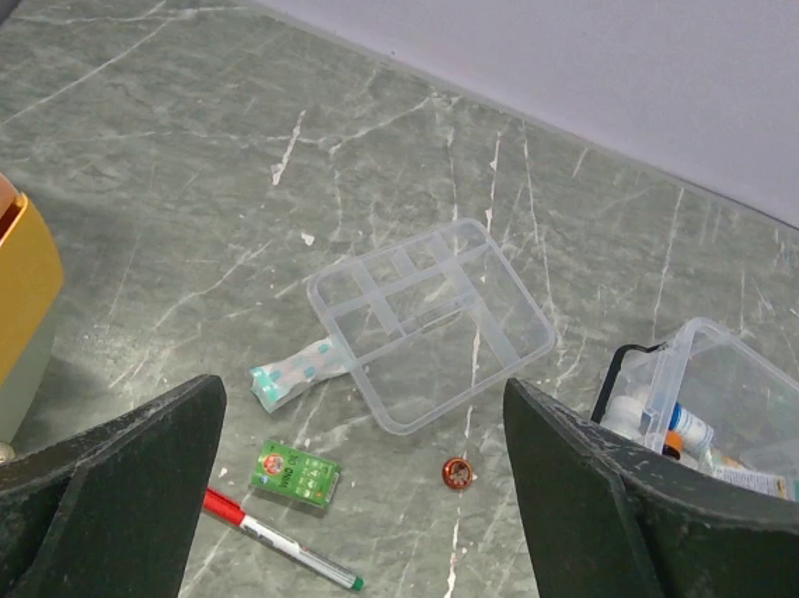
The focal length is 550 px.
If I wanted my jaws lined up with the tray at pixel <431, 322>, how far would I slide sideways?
4.0 cm to the right
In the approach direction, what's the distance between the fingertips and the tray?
25.4 cm
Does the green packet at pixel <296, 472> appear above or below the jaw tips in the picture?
below
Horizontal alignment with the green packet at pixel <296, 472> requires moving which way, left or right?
left
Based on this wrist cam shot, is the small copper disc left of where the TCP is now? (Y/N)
N
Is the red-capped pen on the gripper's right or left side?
left
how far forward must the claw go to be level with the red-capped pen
5.2 cm
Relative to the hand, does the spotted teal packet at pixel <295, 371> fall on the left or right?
left
